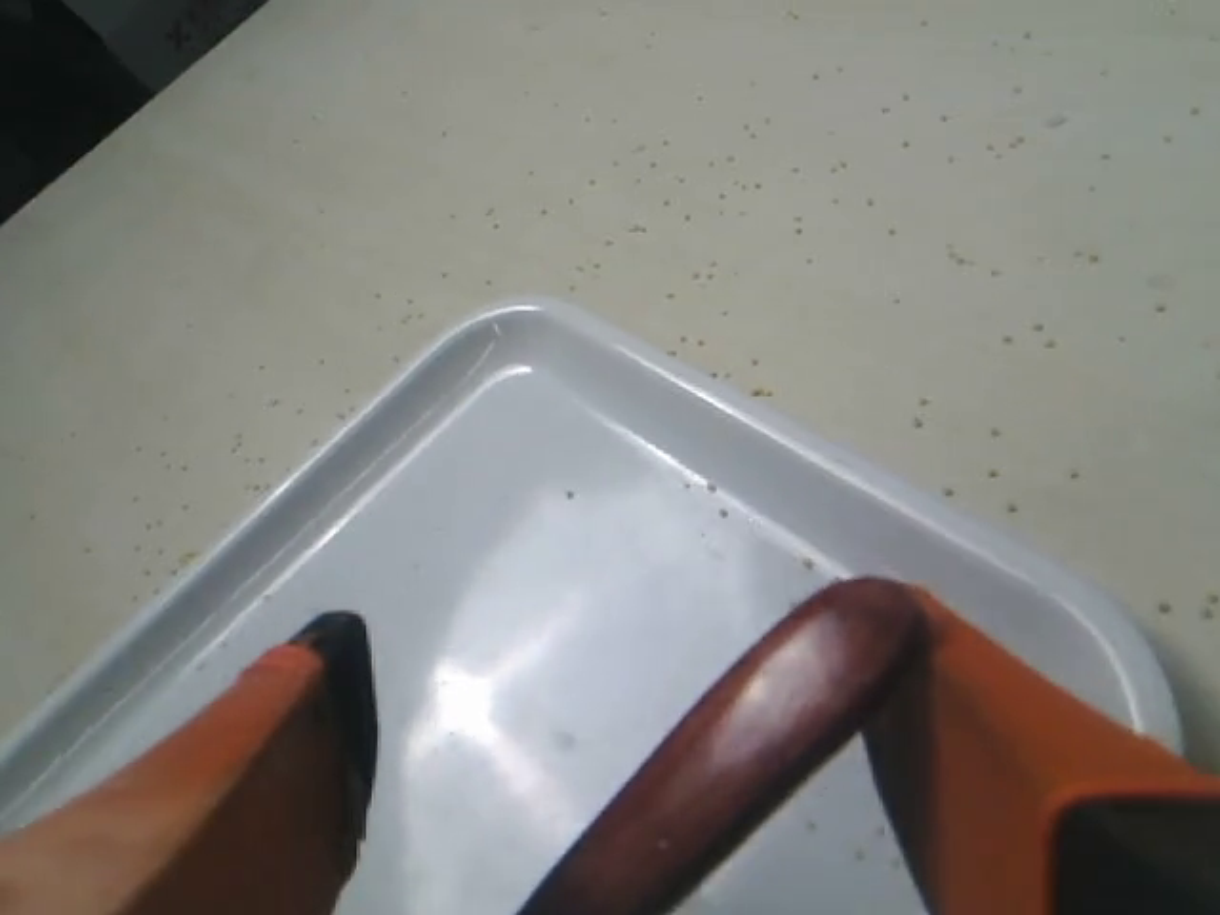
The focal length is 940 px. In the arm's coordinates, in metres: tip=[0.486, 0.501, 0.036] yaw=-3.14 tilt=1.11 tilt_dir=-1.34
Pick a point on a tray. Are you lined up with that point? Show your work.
Tray: pixel (561, 523)
Spot straight below the gripper: (729, 798)
Gap right in the picture ≈ -0.033 m
Gap up in the picture ≈ 0.063 m
Picture right, in the arm's axes = (cos(yaw), sin(yaw)) = (cos(-3.14), sin(-3.14)) = (-1.000, -0.002)
Picture up, in the arm's axes = (-sin(yaw), cos(yaw)) = (0.002, -1.000)
Move = gap right × picture right + gap up × picture up = -0.033 × (-1.000, -0.002) + 0.063 × (0.002, -1.000) = (0.033, -0.063) m
Target = tip + move = (0.486, 0.501) + (0.033, -0.063) = (0.519, 0.438) m
Distance to move = √(0.033² + (-0.063)²) = 0.071 m
Lined up (within 0.02 m)? 0.071 ≥ 0.02, so no
